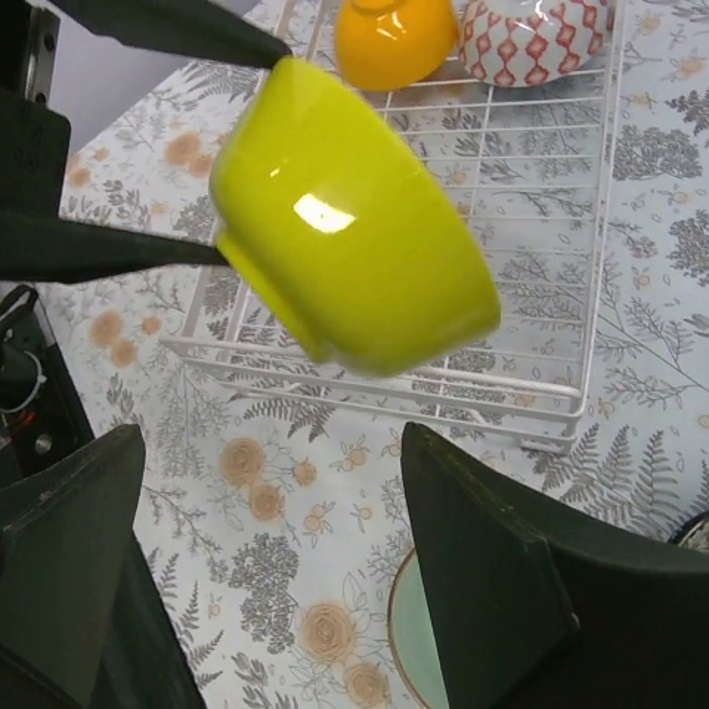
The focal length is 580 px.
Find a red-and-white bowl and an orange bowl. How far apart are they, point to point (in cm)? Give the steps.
Red-and-white bowl: pixel (536, 33), depth ≈ 42.2 cm
Orange bowl: pixel (395, 36), depth ≈ 46.8 cm
Difference across the image ≈ 9.8 cm
Depth difference = 46.8 − 42.2 = 4.6 cm
Total distance = √(difference across the image² + depth difference²) = √(9.8² + 4.6²) = 10.8 cm
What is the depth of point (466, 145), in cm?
50.7
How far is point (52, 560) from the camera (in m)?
0.090
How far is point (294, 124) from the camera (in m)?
0.152
